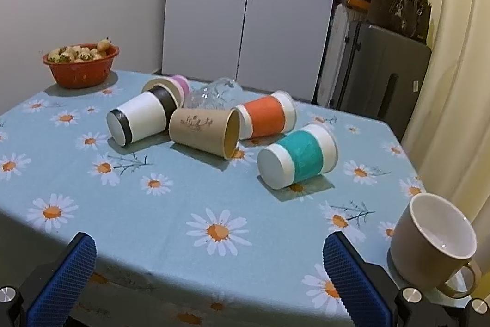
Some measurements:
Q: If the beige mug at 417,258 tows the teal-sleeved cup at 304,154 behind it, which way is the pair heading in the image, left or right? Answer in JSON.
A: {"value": "right"}
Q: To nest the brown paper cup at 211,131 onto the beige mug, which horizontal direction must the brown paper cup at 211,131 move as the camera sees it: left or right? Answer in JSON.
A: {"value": "right"}
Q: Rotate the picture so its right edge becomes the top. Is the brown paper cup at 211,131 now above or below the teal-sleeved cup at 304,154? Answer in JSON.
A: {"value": "below"}
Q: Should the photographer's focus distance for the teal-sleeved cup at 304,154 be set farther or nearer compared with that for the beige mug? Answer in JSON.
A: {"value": "farther"}
